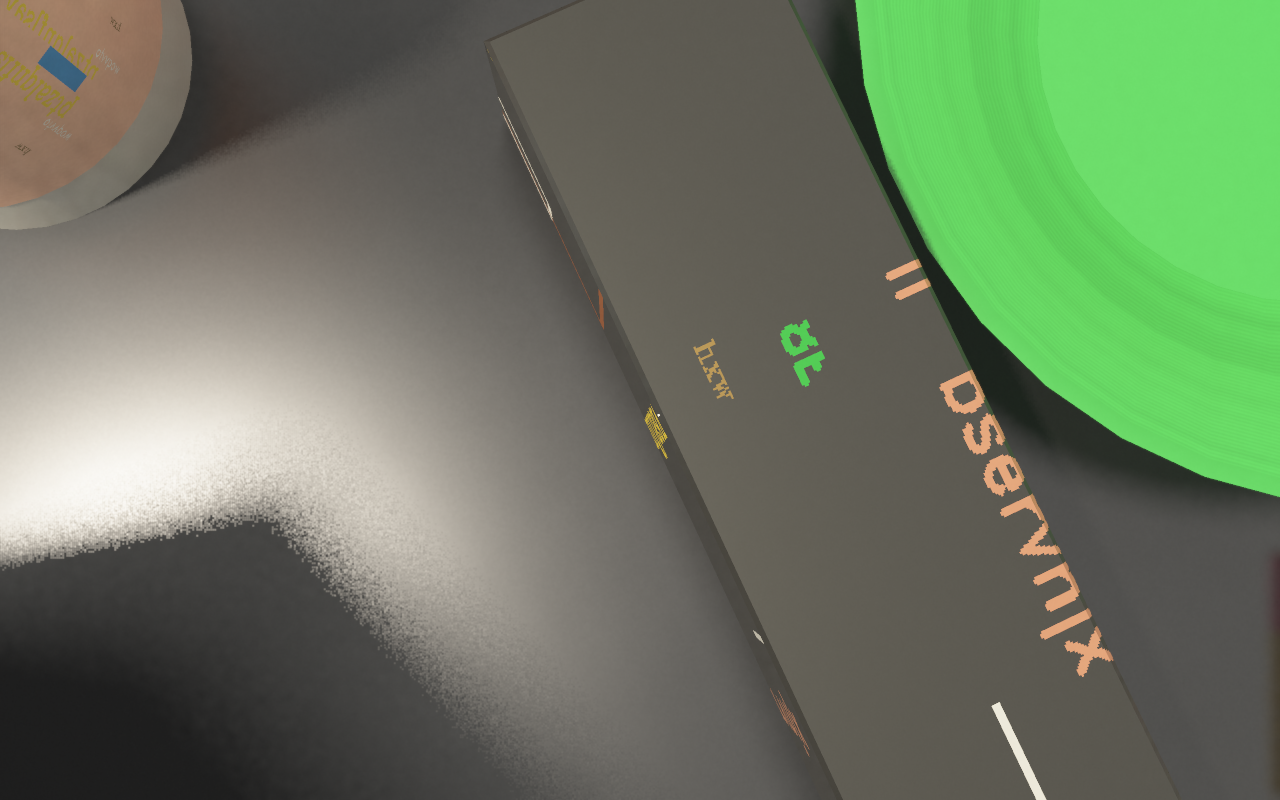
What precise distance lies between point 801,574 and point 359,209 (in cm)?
10.5

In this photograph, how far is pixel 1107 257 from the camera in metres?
0.216

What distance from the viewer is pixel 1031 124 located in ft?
0.720

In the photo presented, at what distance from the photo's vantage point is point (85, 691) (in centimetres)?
21.3

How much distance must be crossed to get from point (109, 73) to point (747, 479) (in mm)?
119

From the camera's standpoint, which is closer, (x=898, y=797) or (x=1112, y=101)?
(x=898, y=797)

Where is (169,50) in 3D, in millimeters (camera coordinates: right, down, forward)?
(-82, -61, 212)

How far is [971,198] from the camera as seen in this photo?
20.7 cm

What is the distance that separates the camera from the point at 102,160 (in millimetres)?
207

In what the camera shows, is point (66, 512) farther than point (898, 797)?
Yes

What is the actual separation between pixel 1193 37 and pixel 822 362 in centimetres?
10.5

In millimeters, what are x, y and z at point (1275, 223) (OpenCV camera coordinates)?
(115, -32, 221)

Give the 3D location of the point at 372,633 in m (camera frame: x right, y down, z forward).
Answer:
(-0.047, 0.041, 0.215)

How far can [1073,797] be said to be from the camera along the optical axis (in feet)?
0.584

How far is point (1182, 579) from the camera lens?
21.9 centimetres

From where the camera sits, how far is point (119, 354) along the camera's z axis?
21.8 centimetres

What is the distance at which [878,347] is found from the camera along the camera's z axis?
184 mm

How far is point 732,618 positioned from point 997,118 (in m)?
0.100

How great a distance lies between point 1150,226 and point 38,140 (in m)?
0.189

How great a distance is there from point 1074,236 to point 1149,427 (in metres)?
0.038
